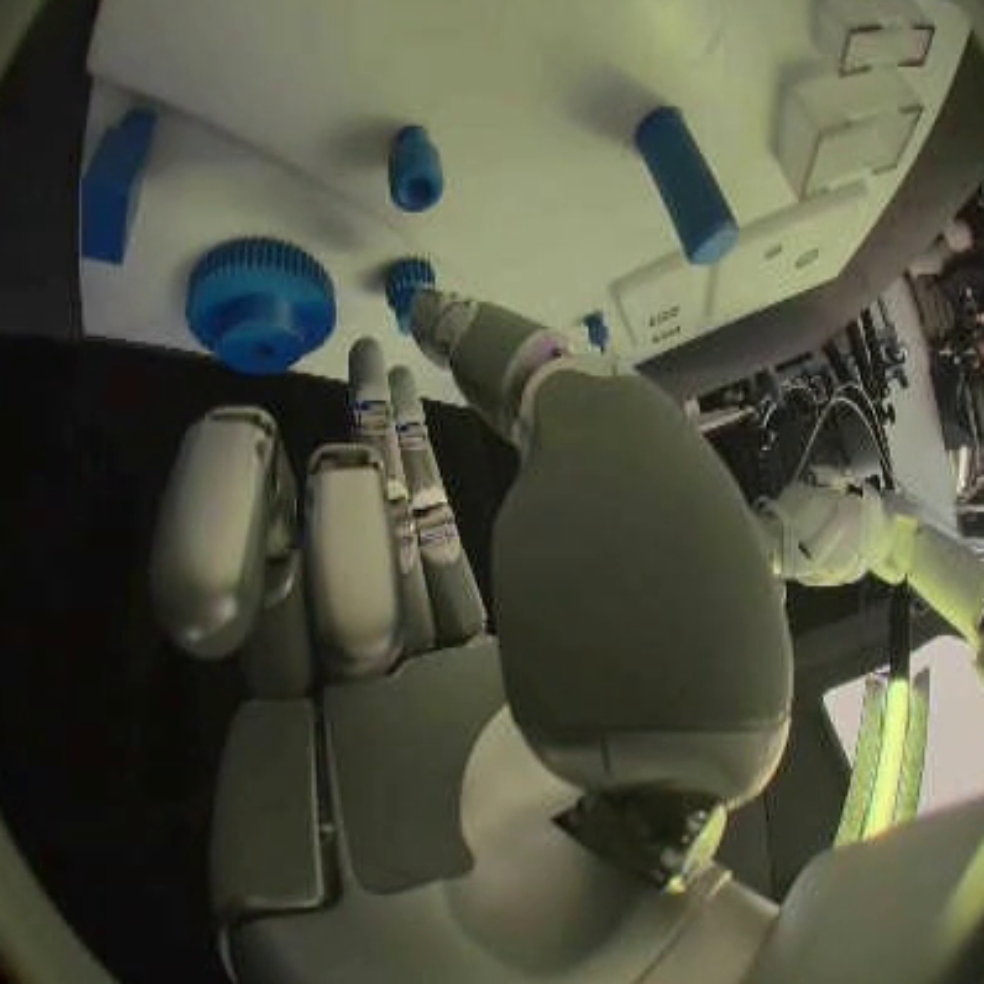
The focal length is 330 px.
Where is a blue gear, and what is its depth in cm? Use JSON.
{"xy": [263, 302], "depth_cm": 9.7}
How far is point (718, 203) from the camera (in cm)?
6.8
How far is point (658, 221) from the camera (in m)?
0.126
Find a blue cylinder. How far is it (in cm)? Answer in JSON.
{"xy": [686, 181], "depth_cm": 7.2}
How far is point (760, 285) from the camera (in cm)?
19.7
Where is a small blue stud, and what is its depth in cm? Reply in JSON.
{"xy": [414, 164], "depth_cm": 6.4}
